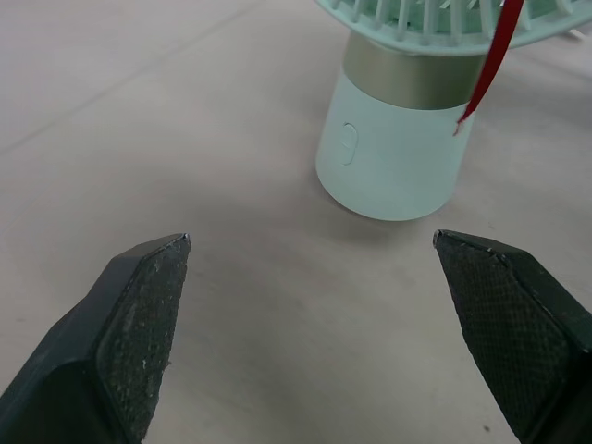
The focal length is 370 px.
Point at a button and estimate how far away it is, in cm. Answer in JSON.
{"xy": [348, 147], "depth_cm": 18.3}
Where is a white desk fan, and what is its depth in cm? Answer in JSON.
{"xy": [389, 156], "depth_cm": 17.5}
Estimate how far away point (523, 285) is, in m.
0.07
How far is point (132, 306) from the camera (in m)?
0.07
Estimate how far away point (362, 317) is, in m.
0.17
